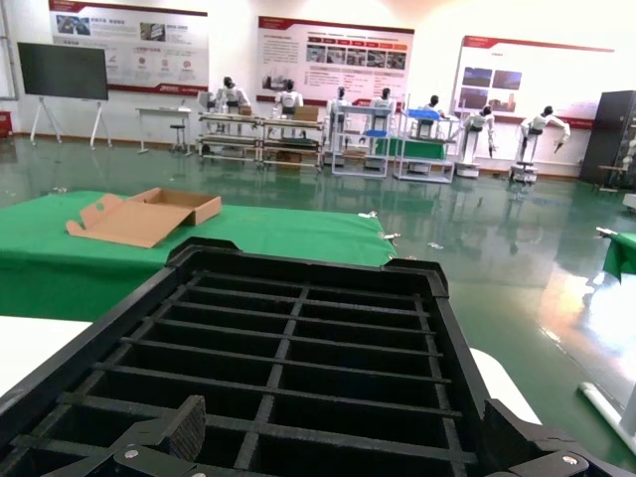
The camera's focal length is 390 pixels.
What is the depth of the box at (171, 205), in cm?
120.0
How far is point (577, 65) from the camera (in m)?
7.265
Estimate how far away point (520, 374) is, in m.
2.137
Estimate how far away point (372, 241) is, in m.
1.183
